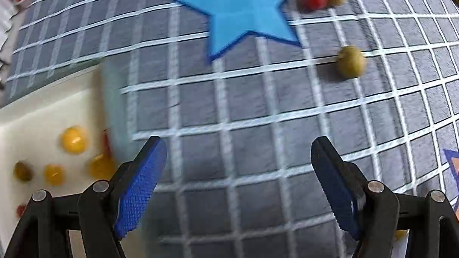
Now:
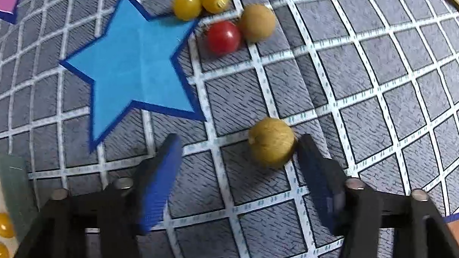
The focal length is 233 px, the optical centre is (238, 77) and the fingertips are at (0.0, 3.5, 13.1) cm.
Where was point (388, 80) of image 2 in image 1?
[414, 44]
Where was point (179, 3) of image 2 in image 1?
out of view
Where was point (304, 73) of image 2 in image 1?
[363, 29]
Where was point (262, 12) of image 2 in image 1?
out of view
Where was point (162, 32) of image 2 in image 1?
out of view
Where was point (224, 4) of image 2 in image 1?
out of view
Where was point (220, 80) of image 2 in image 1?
[312, 25]
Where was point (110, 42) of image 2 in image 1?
out of view
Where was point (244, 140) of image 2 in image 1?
[330, 62]
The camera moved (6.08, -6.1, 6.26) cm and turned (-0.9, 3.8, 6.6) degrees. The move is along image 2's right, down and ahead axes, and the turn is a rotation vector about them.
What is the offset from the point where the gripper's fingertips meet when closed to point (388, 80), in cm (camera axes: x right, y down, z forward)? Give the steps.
Match in image 1: (414, 44)
Lens distortion: too large to triangulate
Depth by eye ≈ 14.4 cm
Right of the camera ≈ 10.9 cm
Down from the camera ≈ 0.3 cm
From the fingertips = (right, down, depth) - fingertips = (10.9, 0.3, 14.4) - (0.0, 3.5, 13.1) = (10.9, -3.2, 1.3) cm
Is that point where the fingertips would close? no
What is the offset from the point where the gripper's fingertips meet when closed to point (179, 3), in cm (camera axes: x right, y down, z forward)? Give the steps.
Match in image 1: out of view, so can't triangulate
Depth by eye ≈ 15.2 cm
Right of the camera ≈ -4.0 cm
Down from the camera ≈ -5.1 cm
From the fingertips = (right, down, depth) - fingertips = (-4.0, -5.1, 15.2) - (0.0, 3.5, 13.1) = (-4.0, -8.6, 2.1) cm
Is that point where the fingertips would close? no
